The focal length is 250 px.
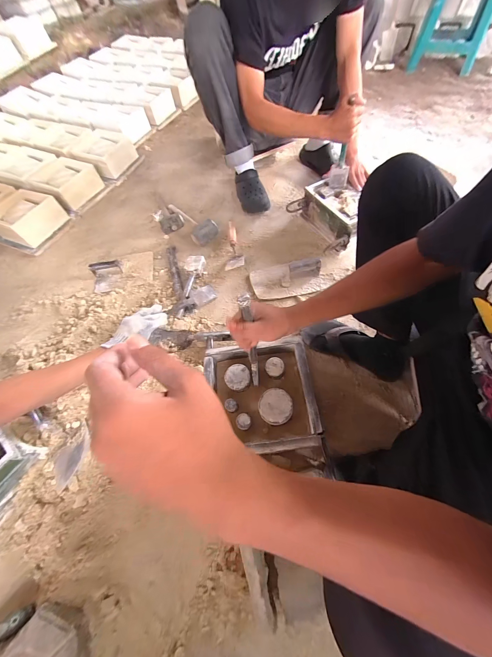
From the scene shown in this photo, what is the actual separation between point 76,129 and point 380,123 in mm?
1520

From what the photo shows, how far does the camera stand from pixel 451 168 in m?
1.155

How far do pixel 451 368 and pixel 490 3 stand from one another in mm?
2658

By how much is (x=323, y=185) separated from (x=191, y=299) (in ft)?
2.001

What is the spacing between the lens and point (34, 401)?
49.9cm

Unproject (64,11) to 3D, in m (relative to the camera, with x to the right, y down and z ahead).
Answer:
(-1.023, -1.789, 1.356)

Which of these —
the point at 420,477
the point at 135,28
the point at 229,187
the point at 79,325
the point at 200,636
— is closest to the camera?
the point at 420,477

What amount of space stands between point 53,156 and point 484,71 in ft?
8.744

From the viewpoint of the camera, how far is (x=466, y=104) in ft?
4.374

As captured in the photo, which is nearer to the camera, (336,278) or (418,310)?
(418,310)

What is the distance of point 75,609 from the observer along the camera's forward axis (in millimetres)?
506

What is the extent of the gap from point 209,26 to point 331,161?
26.09 inches

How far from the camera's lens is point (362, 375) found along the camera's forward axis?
668 mm

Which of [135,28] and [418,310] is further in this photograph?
[135,28]

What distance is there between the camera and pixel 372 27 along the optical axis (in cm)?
74.2

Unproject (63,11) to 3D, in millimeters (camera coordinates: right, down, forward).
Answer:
(-1023, -1790, 1353)

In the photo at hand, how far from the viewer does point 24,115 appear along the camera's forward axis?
4.196 feet

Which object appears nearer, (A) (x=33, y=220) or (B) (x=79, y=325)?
(B) (x=79, y=325)

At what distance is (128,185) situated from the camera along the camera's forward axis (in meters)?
1.104

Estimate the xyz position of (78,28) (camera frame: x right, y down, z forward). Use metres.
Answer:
(-0.980, -1.766, 1.412)

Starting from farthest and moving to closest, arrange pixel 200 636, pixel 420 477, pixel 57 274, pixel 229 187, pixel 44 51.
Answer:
pixel 44 51 → pixel 229 187 → pixel 57 274 → pixel 200 636 → pixel 420 477

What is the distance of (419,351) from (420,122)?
1518mm

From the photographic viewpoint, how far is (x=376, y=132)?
119.7 centimetres
